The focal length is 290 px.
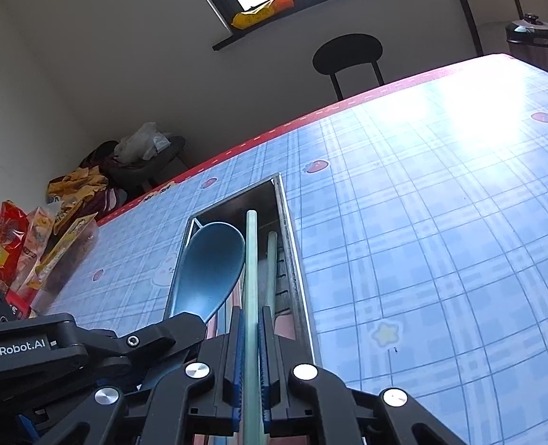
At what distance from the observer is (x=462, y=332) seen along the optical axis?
0.122 m

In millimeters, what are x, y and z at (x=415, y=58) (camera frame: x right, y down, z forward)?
(582, -662, 950)

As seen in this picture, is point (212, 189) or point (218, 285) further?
point (212, 189)

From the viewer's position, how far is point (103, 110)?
112.9 centimetres

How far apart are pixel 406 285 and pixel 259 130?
111.4 centimetres

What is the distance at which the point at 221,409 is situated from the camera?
0.206 feet

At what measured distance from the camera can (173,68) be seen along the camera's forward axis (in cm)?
103.5

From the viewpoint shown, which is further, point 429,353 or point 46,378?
point 429,353

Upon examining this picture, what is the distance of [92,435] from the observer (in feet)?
0.140

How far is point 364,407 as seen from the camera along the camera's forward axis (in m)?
0.065

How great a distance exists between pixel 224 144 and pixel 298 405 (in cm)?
124.5

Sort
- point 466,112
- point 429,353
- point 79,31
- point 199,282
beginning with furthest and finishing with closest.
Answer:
1. point 79,31
2. point 466,112
3. point 199,282
4. point 429,353

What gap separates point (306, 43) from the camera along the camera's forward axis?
0.960 metres

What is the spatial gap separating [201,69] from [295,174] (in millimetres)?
961

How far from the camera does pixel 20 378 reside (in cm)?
5.6

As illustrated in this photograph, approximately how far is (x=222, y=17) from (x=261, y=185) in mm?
1055

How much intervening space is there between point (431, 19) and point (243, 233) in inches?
47.54

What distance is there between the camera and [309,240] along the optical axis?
0.762 feet

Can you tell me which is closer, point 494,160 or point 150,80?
point 494,160

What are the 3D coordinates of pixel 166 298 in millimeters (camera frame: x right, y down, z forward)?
(-103, 73, 262)

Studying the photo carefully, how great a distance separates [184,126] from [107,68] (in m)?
0.469

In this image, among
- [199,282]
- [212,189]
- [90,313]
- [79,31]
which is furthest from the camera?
[79,31]

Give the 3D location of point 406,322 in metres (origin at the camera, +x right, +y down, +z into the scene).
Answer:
(0.074, 0.054, 0.143)
